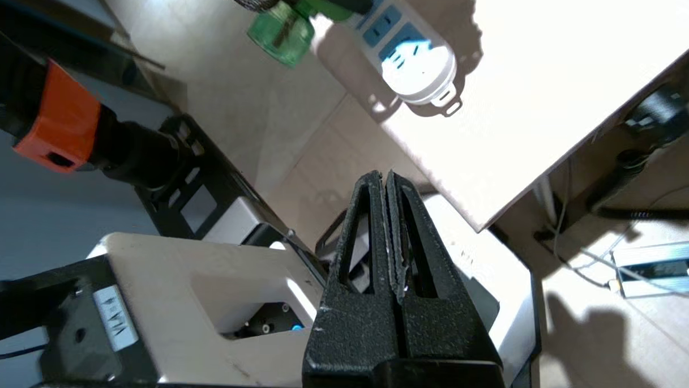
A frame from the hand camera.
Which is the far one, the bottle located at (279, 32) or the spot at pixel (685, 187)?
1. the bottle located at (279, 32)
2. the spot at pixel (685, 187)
2.
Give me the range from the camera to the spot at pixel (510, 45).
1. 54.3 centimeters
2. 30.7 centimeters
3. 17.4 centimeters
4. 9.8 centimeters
2.
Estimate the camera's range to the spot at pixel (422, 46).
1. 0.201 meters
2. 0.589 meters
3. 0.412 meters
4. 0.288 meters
4.
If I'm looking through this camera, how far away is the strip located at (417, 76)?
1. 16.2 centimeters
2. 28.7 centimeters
2.
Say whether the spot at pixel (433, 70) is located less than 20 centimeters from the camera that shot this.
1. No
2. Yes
1.
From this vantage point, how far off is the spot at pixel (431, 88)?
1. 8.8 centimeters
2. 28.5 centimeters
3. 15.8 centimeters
2.
